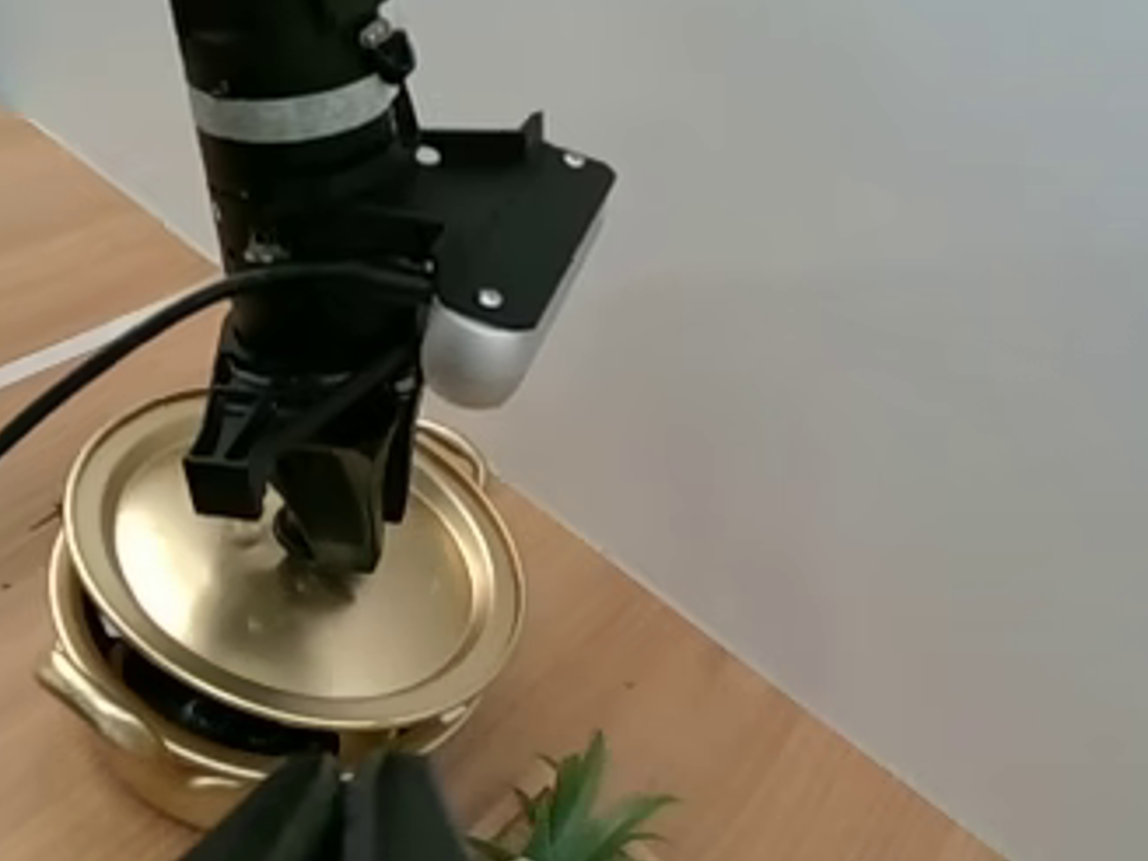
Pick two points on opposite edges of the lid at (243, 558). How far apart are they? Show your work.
Real size ≈ 16.6 cm
Endpoints: (63, 521), (519, 615)
Size in pixels = √((519 - 63)² + (615 - 521)²) = 466 px
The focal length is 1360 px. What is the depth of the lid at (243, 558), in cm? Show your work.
Depth = focal length · real size / size in pixels = 1360 · 16.6 / 466 = 48.4 cm
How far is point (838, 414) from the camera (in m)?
0.57
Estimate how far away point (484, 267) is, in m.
0.37
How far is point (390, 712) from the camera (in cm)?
44.8
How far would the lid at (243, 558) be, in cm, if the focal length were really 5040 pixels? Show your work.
Depth = focal length · real size / size in pixels = 5040 · 16.6 / 466 = 179.5 cm
